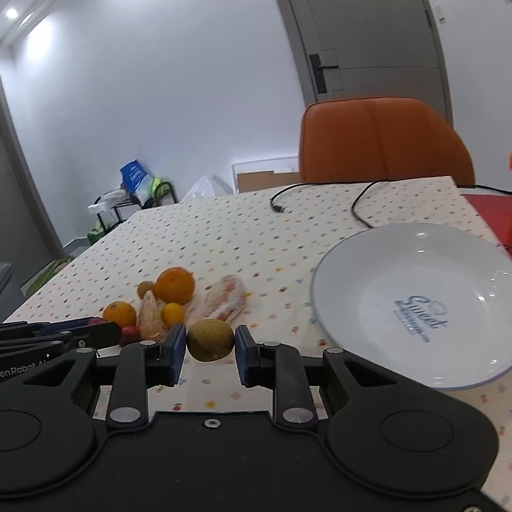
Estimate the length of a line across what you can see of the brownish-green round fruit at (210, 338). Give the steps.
Physical size ≈ 1.9 cm
Opposite edges: (210, 319), (210, 361)
Size in pixels = 361 − 319 = 42 px
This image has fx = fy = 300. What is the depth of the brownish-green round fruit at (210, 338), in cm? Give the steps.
Distance = focal length × physical size / size in pixels = 300 × 1.9 / 42 = 13.6 cm
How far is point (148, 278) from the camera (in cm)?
39.5
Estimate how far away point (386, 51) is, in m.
1.069
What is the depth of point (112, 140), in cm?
201.5
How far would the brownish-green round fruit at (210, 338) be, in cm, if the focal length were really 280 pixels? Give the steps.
Distance = focal length × physical size / size in pixels = 280 × 1.9 / 42 = 12.7 cm
